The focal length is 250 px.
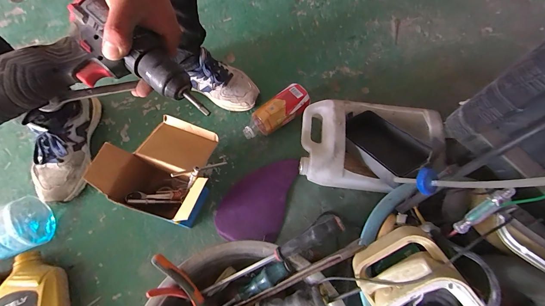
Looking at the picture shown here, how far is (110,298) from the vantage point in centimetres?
49.1

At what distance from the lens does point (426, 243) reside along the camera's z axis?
1.136 ft

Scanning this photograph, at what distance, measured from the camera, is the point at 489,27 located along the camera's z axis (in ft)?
2.66

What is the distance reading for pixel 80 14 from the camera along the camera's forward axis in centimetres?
27.0

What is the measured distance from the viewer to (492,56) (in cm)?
71.8

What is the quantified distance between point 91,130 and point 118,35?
472 mm

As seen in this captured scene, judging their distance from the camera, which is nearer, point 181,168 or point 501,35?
point 181,168

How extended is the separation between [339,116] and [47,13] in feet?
3.16

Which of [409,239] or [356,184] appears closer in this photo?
[409,239]

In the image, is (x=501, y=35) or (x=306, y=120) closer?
(x=306, y=120)

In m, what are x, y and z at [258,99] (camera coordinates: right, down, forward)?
(-0.038, -0.141, 0.669)

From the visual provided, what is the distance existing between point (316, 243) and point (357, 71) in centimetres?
54.9

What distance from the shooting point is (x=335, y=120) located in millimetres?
536

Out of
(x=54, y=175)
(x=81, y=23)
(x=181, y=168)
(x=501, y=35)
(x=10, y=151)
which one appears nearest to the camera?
(x=81, y=23)

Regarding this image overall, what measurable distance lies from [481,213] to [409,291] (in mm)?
134

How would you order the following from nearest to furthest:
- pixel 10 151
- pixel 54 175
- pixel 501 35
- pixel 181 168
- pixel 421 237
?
pixel 421 237 → pixel 181 168 → pixel 54 175 → pixel 10 151 → pixel 501 35

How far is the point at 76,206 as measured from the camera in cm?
56.4

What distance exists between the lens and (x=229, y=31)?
2.559ft

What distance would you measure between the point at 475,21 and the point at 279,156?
806 mm

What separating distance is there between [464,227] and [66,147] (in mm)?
731

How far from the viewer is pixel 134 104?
676 millimetres

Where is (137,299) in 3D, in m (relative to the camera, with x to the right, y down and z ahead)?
(-0.263, 0.286, 0.490)

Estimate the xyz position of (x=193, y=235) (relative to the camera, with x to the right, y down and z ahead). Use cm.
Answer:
(-16.8, 17.6, 53.6)
